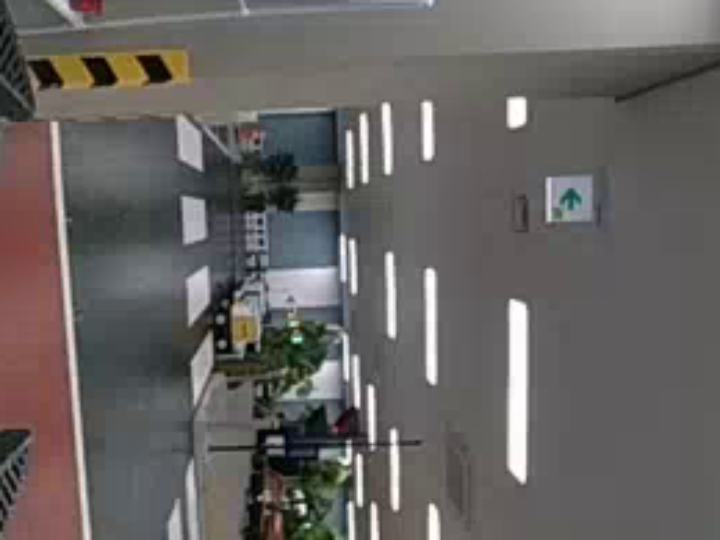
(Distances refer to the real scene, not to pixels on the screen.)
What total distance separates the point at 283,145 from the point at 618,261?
891.7 cm

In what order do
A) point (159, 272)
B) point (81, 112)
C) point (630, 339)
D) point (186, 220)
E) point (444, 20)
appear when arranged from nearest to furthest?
point (444, 20)
point (81, 112)
point (630, 339)
point (159, 272)
point (186, 220)

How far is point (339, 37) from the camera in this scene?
201.5cm

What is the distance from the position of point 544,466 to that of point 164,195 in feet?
13.034

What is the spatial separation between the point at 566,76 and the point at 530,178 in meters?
1.634

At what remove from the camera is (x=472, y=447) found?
550.5cm

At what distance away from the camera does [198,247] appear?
7.572 metres

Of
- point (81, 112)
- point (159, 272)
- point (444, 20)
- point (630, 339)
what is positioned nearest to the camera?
point (444, 20)

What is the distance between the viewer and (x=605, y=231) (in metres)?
3.202

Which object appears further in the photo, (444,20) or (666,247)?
(666,247)

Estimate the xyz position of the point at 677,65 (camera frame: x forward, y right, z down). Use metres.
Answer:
(2.371, 1.142, -0.749)

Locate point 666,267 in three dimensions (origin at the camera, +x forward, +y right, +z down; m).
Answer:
(2.727, 1.271, -0.011)

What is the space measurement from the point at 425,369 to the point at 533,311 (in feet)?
10.560

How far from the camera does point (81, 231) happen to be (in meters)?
3.276

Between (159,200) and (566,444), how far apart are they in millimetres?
3819

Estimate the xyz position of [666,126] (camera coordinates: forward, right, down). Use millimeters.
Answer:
(2683, 1249, -597)

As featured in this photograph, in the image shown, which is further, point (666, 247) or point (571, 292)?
point (571, 292)

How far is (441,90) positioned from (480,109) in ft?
8.054

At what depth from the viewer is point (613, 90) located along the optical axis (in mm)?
2761

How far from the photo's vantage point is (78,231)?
3.210 m

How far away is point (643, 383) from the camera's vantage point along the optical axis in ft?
9.612

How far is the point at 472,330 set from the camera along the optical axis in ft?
17.802

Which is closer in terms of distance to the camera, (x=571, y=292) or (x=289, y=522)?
(x=571, y=292)
